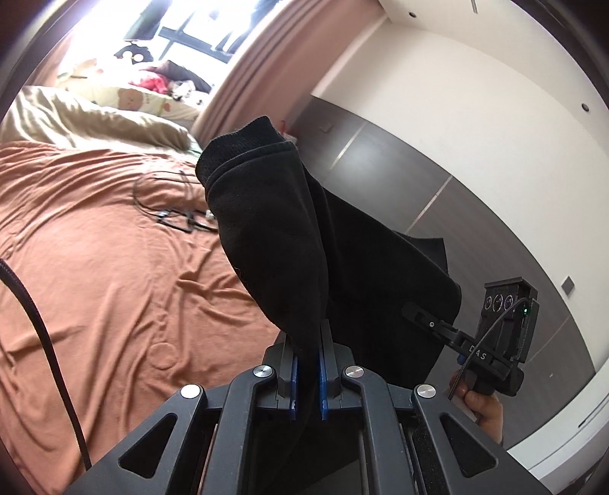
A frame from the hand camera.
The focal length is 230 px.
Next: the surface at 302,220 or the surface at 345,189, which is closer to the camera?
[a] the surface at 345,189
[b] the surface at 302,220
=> [b] the surface at 302,220
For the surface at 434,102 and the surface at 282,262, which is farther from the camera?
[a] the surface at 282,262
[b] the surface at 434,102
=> [b] the surface at 434,102
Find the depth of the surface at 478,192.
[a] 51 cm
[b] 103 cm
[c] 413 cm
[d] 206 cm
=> [b] 103 cm
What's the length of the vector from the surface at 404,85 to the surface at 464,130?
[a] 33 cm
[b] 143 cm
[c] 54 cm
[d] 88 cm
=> [c] 54 cm
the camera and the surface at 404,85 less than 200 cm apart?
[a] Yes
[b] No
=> [a] Yes
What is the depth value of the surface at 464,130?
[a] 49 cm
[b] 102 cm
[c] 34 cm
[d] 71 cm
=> [b] 102 cm
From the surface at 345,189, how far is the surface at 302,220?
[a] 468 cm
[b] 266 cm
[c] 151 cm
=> [c] 151 cm
